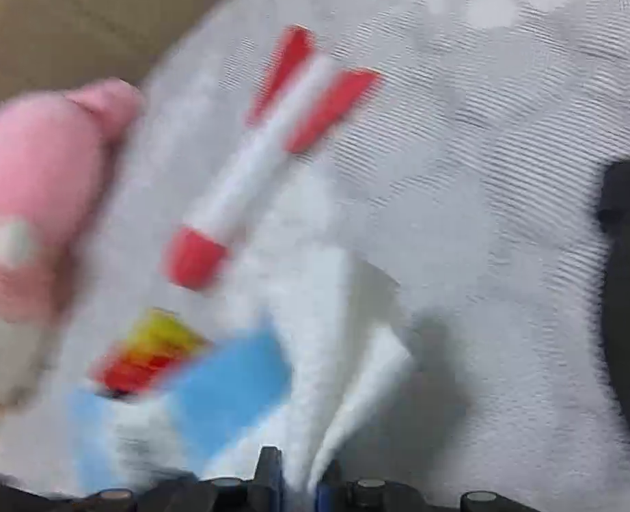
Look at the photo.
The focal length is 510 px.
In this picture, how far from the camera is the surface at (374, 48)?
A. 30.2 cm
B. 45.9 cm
A
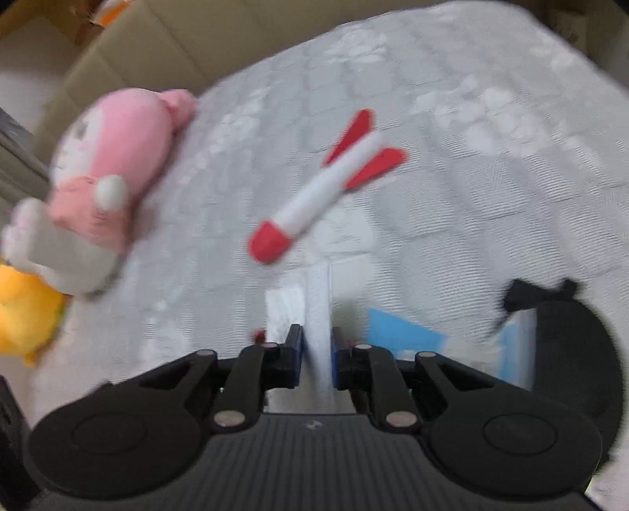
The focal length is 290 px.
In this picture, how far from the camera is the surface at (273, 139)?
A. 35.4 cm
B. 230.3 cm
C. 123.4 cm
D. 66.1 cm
A
